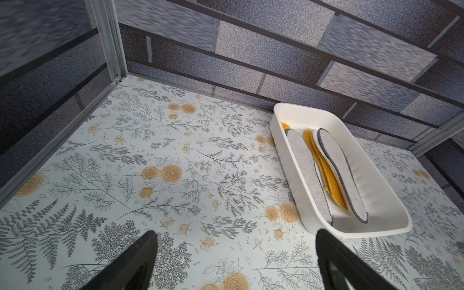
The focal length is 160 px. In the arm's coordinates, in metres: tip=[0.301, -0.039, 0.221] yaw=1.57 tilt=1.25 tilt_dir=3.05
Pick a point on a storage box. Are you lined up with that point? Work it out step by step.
Storage box: at (389, 221)
Where the gripper would land, going straight down: (198, 282)
Gap right in the picture ≈ 0.391 m
Gap up in the picture ≈ 0.102 m
Picture right, in the arm's axes = (cos(yaw), sin(yaw)) = (cos(1.57), sin(1.57)) = (0.001, 1.000)
Picture up, in the arm's axes = (-sin(yaw), cos(yaw)) = (-1.000, 0.001)
Move = gap right × picture right + gap up × picture up = 0.391 × (0.001, 1.000) + 0.102 × (-1.000, 0.001) = (-0.102, 0.391) m
Target = tip + move = (0.301, -0.039) + (-0.102, 0.391) = (0.199, 0.352) m
Length of the move = √((-0.102)² + 0.391²) = 0.404 m
Lined up (within 0.02 m)? 0.404 ≥ 0.02, so no
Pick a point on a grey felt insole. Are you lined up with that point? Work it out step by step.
Grey felt insole: at (331, 148)
Where the gripper would land, going straight down: (198, 282)
Gap right in the picture ≈ 0.319 m
Gap up in the picture ≈ 0.275 m
Picture right, in the arm's axes = (cos(yaw), sin(yaw)) = (cos(1.57), sin(1.57)) = (0.001, 1.000)
Picture up, in the arm's axes = (-sin(yaw), cos(yaw)) = (-1.000, 0.001)
Move = gap right × picture right + gap up × picture up = 0.319 × (0.001, 1.000) + 0.275 × (-1.000, 0.001) = (-0.275, 0.319) m
Target = tip + move = (0.301, -0.039) + (-0.275, 0.319) = (0.026, 0.280) m
Length of the move = √((-0.275)² + 0.319²) = 0.421 m
Lined up (within 0.02 m)? 0.421 ≥ 0.02, so no
